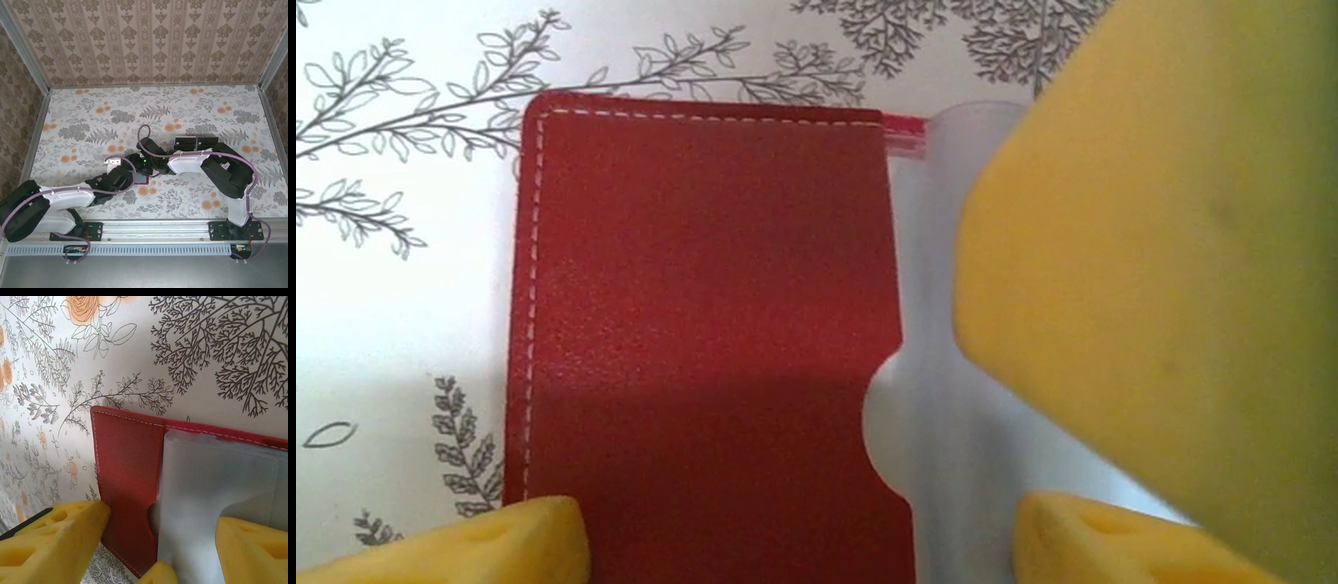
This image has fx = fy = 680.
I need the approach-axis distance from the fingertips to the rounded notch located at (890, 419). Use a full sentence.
Moving straight along its axis, the tool tip reaches the level of the rounded notch located at (890, 419) after 1.6 cm.
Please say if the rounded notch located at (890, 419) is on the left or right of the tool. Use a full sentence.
Relative to the end effector, the rounded notch located at (890, 419) falls on the right.
